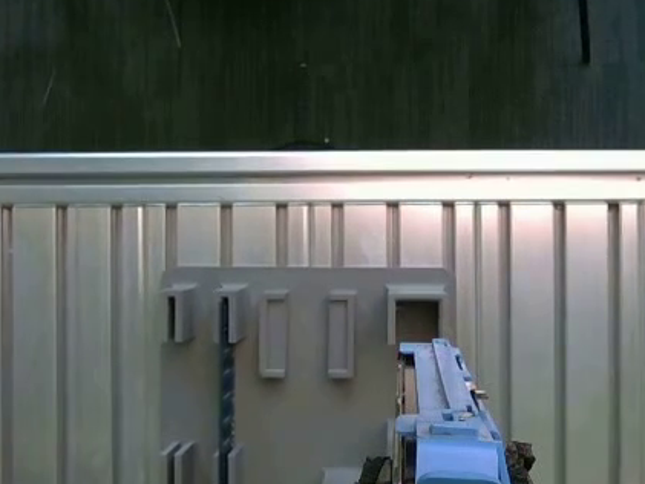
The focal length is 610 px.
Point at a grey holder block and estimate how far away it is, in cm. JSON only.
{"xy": [340, 307], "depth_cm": 41.7}
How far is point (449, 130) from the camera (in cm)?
125.8
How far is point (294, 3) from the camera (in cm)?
125.6
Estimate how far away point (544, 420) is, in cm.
43.4
